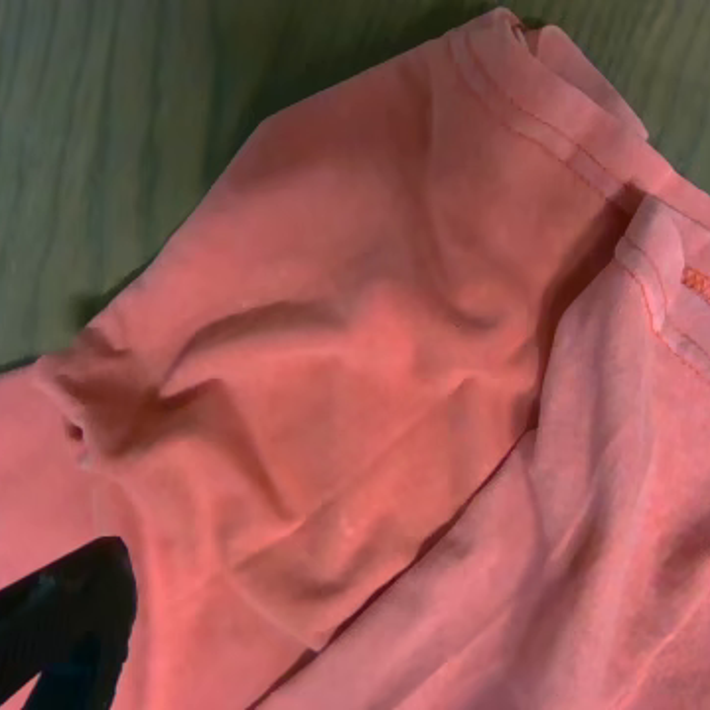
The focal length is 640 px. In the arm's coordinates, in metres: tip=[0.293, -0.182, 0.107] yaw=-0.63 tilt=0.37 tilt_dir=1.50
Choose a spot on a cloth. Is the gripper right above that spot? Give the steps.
Cloth: pixel (462, 397)
Spot straight below the gripper: (517, 420)
Offset right in the image ~ -0.018 m
Offset up in the image ~ 0.006 m
Image right, in the arm's axes = (cos(yaw), sin(yaw)) = (cos(-0.63), sin(-0.63)) = (0.808, -0.589)
Image up, in the arm's axes = (-sin(yaw), cos(yaw)) = (0.589, 0.808)
Move = offset right * image right + offset up * image up = -0.018 * (0.808, -0.589) + 0.006 * (0.589, 0.808) = (-0.011, 0.015) m
New position = tip + move = (0.293, -0.182) + (-0.011, 0.015) = (0.282, -0.167) m
Length of the move = sqrt((-0.011)**2 + 0.015**2) = 0.019 m
Lined up (within 0.02 m)? 0.019 < 0.02, so yes
